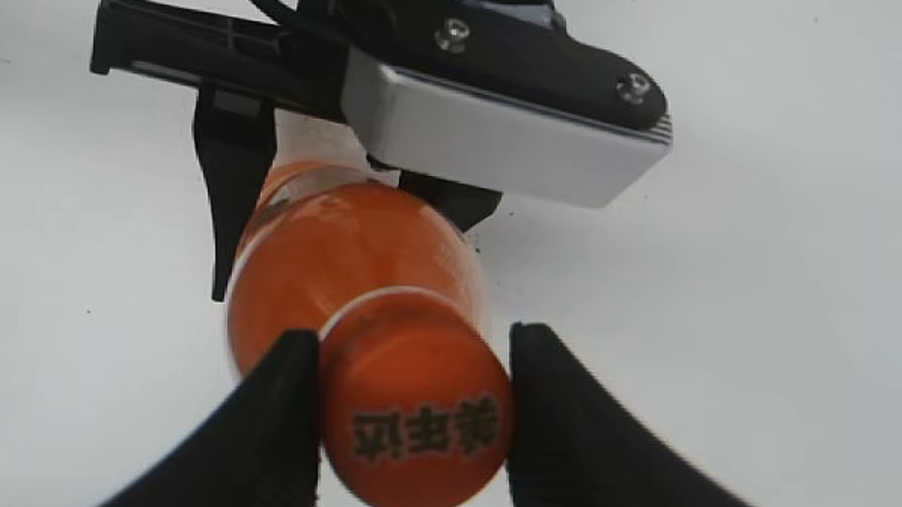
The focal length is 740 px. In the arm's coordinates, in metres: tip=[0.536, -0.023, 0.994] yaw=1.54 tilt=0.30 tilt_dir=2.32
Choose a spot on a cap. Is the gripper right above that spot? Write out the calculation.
Cap: at (413, 429)
Where the gripper would land: (417, 383)
Error right in the picture ≈ -0.002 m
Error up in the picture ≈ -0.007 m
Picture right, in the arm's axes = (cos(yaw), sin(yaw)) = (cos(1.54), sin(1.54)) = (0.031, 1.000)
Picture up, in the arm's axes = (-sin(yaw), cos(yaw)) = (-1.000, 0.031)
Move = error right × picture right + error up × picture up = -0.002 × (0.031, 1.000) + (-0.007) × (-1.000, 0.031) = (0.007, -0.002) m
Target = tip + move = (0.536, -0.023) + (0.007, -0.002) = (0.543, -0.025) m
Length of the move = √(0.007² + (-0.002)²) = 0.007 m
Lined up (within 0.02 m)? 0.007 < 0.02, so yes
